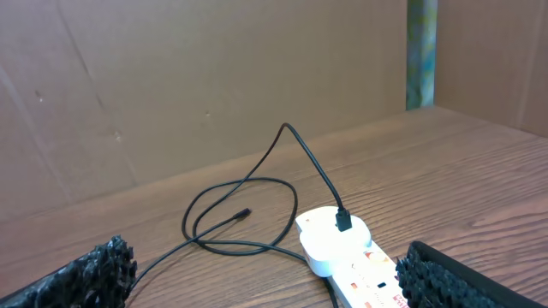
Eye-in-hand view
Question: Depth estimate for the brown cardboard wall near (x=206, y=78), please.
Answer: Roughly 56.3 centimetres.

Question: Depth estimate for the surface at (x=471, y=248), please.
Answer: Roughly 29.5 centimetres.

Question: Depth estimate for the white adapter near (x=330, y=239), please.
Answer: Roughly 27.4 centimetres.

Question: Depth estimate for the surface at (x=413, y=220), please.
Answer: Roughly 34.8 centimetres.

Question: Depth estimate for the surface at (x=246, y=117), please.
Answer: Roughly 60.7 centimetres.

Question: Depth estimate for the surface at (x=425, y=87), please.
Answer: Roughly 67.5 centimetres.

